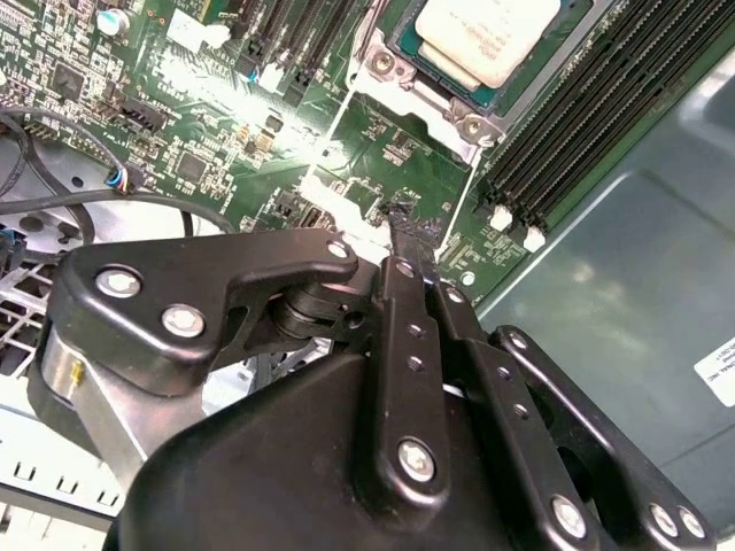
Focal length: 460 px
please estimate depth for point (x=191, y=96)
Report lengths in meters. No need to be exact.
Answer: 0.19 meters.
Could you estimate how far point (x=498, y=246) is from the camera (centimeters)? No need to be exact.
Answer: 23 centimeters.
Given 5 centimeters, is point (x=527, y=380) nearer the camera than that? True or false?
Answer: False.
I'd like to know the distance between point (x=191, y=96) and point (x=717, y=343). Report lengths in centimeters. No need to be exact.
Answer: 21 centimeters.
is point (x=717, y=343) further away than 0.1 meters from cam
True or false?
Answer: True.
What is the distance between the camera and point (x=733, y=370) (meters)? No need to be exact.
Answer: 0.13 meters.
